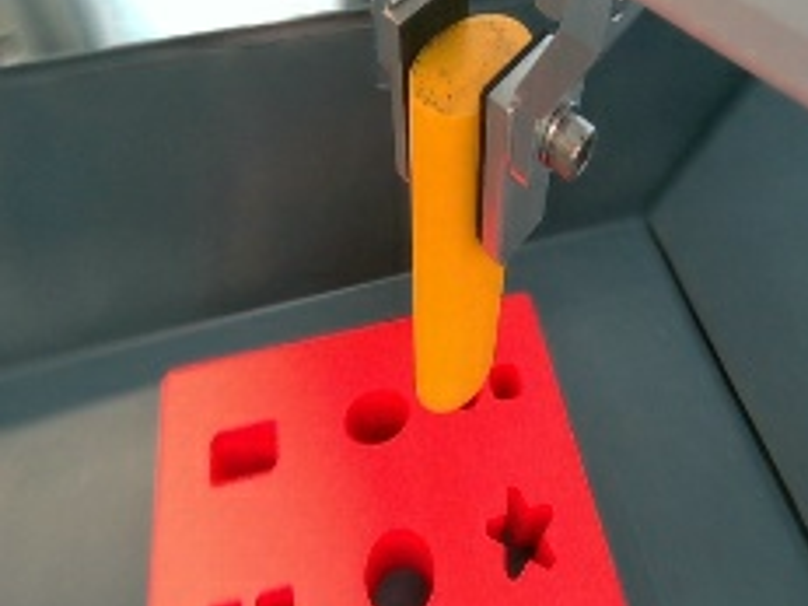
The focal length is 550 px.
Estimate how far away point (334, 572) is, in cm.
27.2
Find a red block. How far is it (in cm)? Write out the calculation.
Position in the image: (341, 562)
Endpoints: (155, 523), (599, 523)
Apparent size = 599 - 155 = 444 px
Physical size ≈ 23.1 cm
Distance from the camera = focal length · physical size / apparent size = 550 · 23.1 / 444 = 28.6 cm
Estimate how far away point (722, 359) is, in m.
0.389
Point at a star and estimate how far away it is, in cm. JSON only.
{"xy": [519, 530], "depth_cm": 30.9}
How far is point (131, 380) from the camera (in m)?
0.371
